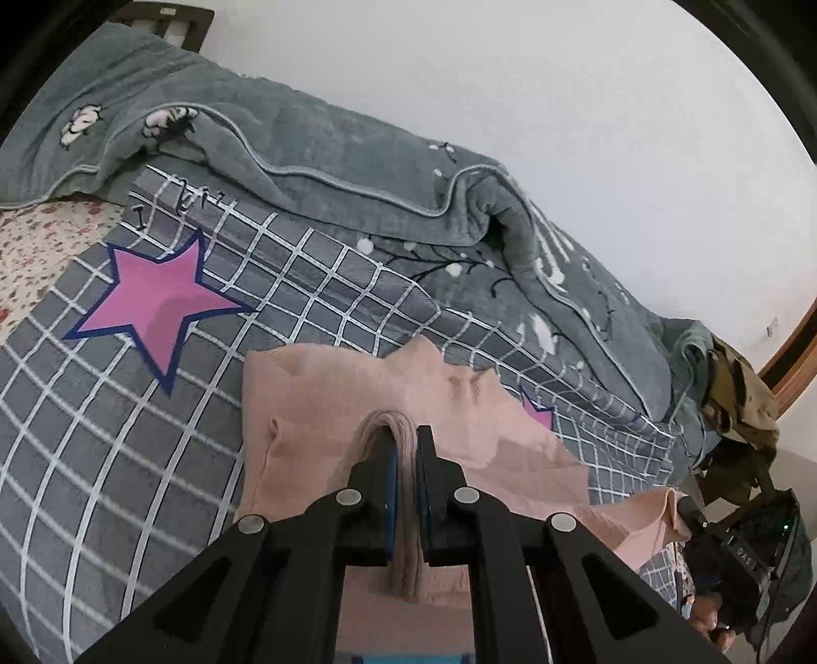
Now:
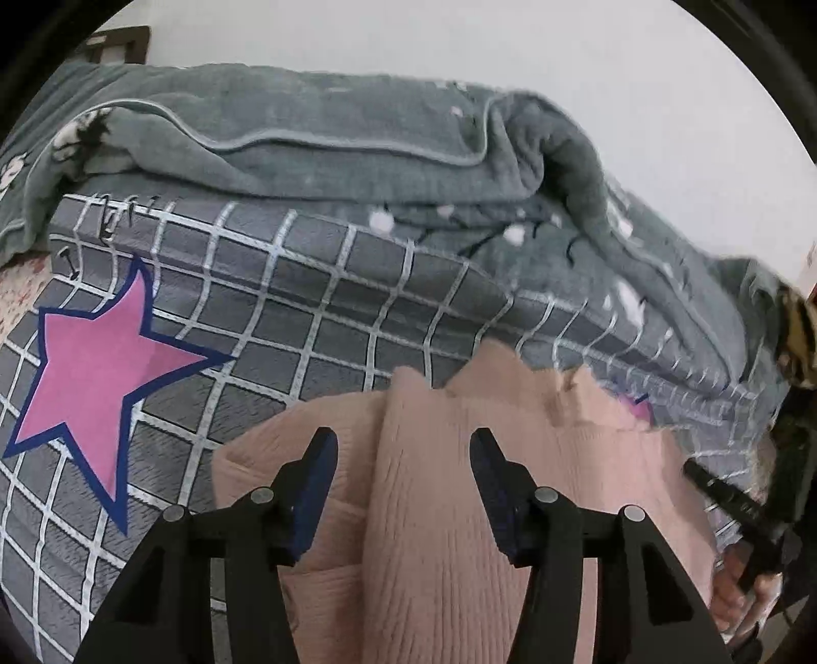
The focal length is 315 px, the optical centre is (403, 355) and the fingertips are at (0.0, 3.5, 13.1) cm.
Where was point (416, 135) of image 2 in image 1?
[402, 187]
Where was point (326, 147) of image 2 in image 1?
[339, 188]
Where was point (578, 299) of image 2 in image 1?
[494, 320]
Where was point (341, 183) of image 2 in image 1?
[344, 214]
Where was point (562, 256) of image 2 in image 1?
[488, 289]
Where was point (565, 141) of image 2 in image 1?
[506, 208]
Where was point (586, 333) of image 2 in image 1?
[499, 348]
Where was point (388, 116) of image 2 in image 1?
[386, 168]
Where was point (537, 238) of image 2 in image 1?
[471, 274]
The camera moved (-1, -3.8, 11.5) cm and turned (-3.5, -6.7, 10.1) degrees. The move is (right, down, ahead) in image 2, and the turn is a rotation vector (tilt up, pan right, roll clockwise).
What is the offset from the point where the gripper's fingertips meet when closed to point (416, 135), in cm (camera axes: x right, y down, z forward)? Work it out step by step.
Match in image 1: (402, 187)
Lens distortion: too large to triangulate
Depth by eye: about 21.5 cm
Right of the camera: about 1.1 cm
Down from the camera: about -18.3 cm
Offset = (right, down, depth) - fingertips = (1.1, -18.3, 21.5) - (0.0, 3.5, 13.1) = (1.1, -21.8, 8.4) cm
Between the fingers? no
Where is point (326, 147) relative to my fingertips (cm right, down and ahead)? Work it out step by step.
Match in image 1: (339, 188)
Lens distortion: too large to triangulate
Depth by eye: about 19.1 cm
Right of the camera: about -5.7 cm
Down from the camera: about -15.4 cm
Offset = (right, down, depth) - fingertips = (-5.7, -15.4, 19.1) - (0.0, 3.5, 13.1) = (-5.7, -18.9, 6.0) cm
Between the fingers? no
